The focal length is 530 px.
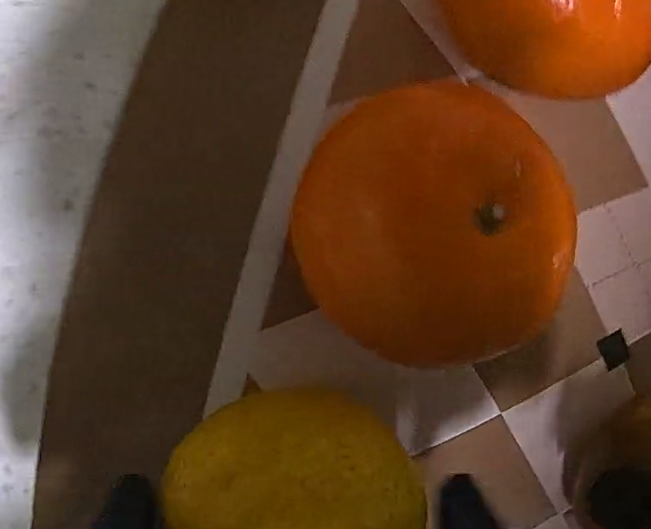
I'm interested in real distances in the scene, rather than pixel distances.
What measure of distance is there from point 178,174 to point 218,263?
20mm

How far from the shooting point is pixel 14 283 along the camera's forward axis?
92 mm

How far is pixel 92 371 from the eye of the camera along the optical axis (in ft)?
0.322

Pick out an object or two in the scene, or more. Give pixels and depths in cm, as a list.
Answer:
- yellow citrus [290, 516]: 8.5 cm

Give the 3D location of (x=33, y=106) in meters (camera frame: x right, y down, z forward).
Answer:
(-0.057, -0.033, 0.090)

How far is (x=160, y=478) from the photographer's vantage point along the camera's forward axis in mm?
102

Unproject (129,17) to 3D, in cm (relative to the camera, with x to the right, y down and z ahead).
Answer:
(-3.9, -5.2, 9.6)

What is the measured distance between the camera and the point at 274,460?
3.54 inches

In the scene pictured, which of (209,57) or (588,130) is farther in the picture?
(588,130)

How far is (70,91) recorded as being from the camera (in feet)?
0.304

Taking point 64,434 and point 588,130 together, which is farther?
point 588,130

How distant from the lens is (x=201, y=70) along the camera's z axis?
0.333 feet

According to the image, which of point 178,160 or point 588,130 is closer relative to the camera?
point 178,160

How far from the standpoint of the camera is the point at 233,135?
0.103m

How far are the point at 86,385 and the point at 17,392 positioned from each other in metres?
0.015

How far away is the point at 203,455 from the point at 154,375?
0.020 metres

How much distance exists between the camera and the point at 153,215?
0.329 feet
